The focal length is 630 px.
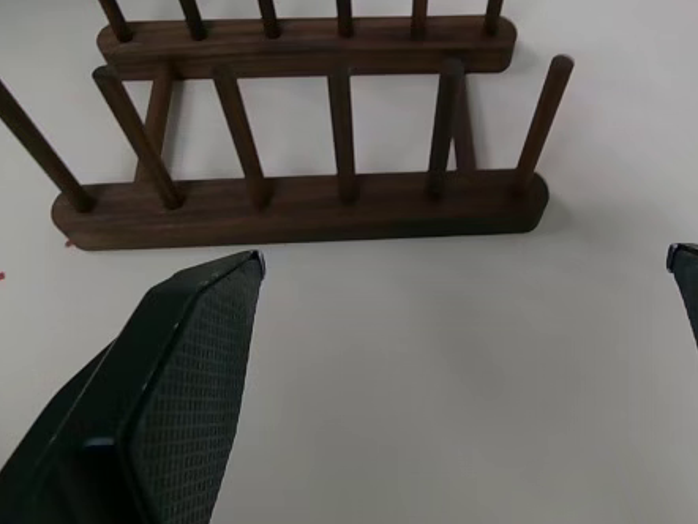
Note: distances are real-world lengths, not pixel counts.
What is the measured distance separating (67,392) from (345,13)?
26.3 centimetres

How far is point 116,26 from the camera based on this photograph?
0.30 metres

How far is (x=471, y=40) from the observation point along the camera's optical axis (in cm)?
29.9

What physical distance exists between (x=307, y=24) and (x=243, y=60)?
38mm

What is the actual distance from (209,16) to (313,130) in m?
0.10

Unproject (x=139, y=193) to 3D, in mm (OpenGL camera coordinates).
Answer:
(-86, 29, -264)

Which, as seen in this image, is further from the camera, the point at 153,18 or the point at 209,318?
the point at 153,18

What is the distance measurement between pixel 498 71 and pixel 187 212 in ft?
0.55

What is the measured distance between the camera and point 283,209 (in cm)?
26.2

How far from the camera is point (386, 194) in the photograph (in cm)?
26.0

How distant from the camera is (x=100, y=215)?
0.26 meters

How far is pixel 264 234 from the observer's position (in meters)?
0.26

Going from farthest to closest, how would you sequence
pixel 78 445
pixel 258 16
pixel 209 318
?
pixel 258 16 > pixel 209 318 > pixel 78 445

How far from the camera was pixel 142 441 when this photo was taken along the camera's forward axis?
0.214 ft

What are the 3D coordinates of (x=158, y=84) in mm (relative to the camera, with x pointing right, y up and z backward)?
(-93, 87, -308)

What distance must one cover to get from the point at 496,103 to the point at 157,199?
16.4 cm

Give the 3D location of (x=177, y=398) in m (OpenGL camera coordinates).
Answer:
(-0.019, -0.015, -0.073)

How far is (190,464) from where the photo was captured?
0.08 meters

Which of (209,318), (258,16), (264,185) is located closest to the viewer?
(209,318)

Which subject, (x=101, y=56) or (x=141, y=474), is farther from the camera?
(x=101, y=56)

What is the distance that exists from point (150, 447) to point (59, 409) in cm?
1.0

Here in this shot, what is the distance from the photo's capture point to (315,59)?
308mm
